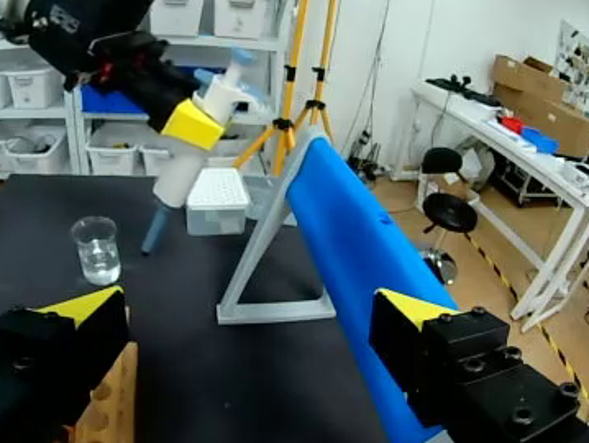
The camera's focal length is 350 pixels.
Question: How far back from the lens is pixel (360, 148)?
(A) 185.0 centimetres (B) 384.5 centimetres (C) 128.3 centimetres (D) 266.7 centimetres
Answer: D

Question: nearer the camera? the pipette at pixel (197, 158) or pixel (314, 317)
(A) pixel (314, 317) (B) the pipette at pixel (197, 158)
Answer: B

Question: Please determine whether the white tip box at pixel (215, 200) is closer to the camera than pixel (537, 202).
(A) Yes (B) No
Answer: A

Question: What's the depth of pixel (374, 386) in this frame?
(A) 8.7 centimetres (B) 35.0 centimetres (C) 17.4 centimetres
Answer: C

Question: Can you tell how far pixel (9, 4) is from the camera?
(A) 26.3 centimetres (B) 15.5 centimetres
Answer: B

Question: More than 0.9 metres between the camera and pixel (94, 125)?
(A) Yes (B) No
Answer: A

